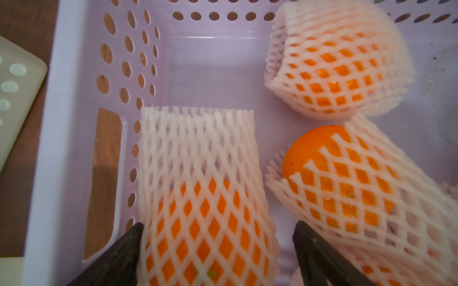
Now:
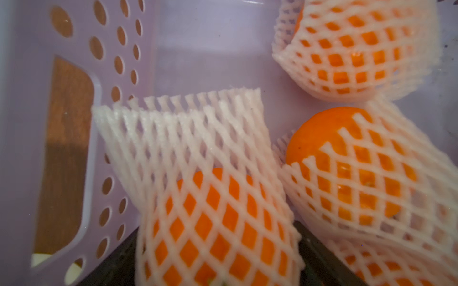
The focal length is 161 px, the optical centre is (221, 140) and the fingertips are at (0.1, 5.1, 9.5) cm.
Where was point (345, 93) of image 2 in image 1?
[330, 113]
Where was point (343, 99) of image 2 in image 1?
[330, 118]
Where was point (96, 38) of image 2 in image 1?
[123, 88]
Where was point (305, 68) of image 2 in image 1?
[292, 95]
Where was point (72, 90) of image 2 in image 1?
[102, 122]
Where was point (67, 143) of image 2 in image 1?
[98, 165]
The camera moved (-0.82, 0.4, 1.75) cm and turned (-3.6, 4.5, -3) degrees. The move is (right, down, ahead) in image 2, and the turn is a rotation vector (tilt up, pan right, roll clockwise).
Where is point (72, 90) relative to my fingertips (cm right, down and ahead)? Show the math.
Match in image 1: (102, 122)
Lens distortion: small, but non-square pixels can throw off triangulation
Depth by eye ≈ 12.0 cm
Right of the camera ≈ -11.1 cm
Down from the camera ≈ -3.5 cm
From the fingertips = (right, down, depth) − fingertips = (-11.1, -3.5, 12.0) − (0.1, 5.1, 9.5) = (-11.2, -8.6, 2.5) cm
Between the fingers? no
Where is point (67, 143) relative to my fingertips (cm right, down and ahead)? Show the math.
Match in image 1: (98, 165)
Lens distortion: small
With the camera's turn undone = (98, 165) rotated by (3.6, -4.5, 3) degrees = (77, 149)
Parallax in x = 77 − 67 = 10 px
Pixels from centre = 77 − 221 = -144 px
Depth = (focal length × move right − pixels from centre × move ahead) / parallax = (161 × (-0.82) − (-144) × 1.75) / 10 = (-132.02 − (-252)) / 10 = 119.98 / 10 = 12.0 cm
Right of the camera = (x − centre x) × depth / focal length = (67 − 221) × 12.0 / 161 = -11.5 cm
Down from the camera = (y − centre y) × depth / focal length = (143 − 140) × 12.0 / 161 = 0.2 cm
From the fingertips = (right, down, depth) − fingertips = (-11.5, 0.2, 12.0) − (0.1, 5.1, 9.5) = (-11.6, -4.9, 2.5) cm
Between the fingers? no
